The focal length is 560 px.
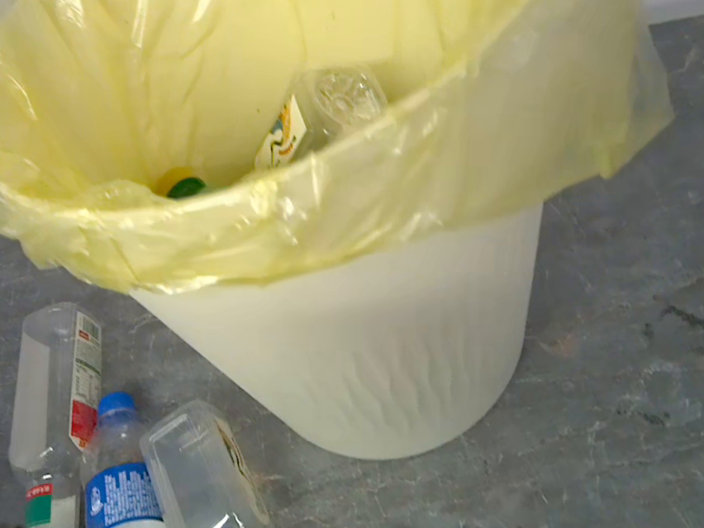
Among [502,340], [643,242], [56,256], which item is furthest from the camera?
[643,242]

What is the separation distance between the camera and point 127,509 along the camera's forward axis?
14.67 inches

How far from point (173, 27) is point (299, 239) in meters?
0.244

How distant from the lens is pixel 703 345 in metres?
0.402

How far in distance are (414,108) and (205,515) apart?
0.992 ft

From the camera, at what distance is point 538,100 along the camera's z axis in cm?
17.0

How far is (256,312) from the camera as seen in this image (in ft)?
0.674

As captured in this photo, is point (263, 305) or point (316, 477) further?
point (316, 477)

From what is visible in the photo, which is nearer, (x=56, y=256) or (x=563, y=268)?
(x=56, y=256)

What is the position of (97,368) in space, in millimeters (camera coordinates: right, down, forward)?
(-233, 90, 480)

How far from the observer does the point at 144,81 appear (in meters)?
0.339

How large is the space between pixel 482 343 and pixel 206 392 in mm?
260

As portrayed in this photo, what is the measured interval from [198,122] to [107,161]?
0.300 ft

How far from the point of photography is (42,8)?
271mm

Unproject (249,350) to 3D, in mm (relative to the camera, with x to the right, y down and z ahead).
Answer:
(-45, 35, 239)

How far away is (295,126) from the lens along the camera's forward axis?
335 mm

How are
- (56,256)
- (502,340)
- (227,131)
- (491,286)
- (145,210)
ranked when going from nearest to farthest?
(145,210)
(56,256)
(491,286)
(502,340)
(227,131)

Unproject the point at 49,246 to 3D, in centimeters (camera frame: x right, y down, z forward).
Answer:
(-10.3, -0.6, 17.6)

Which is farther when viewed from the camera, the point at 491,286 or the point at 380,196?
the point at 491,286

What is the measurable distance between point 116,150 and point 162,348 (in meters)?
0.235

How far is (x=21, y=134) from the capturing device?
0.224m

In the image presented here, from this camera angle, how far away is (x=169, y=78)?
0.355 m

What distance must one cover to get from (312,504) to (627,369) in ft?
0.752
